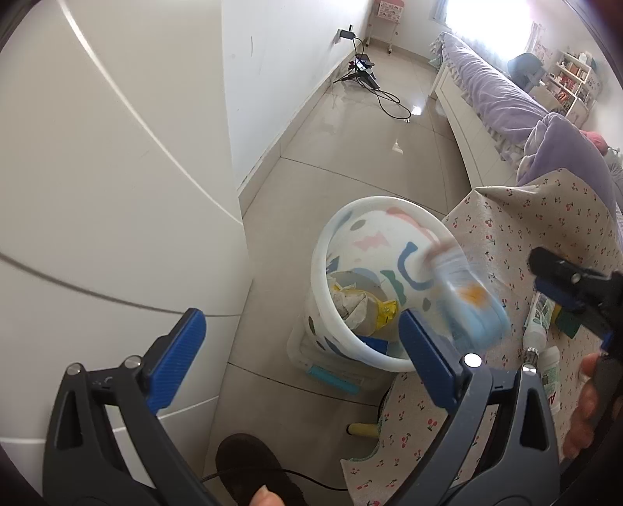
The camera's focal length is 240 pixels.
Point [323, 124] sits eighty-five centimetres from the camera.
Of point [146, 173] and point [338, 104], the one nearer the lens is point [146, 173].
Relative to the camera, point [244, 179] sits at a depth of fifty-five centimetres.
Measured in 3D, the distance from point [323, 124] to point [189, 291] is eighty-five centimetres.
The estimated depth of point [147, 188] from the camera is eleven centimetres.
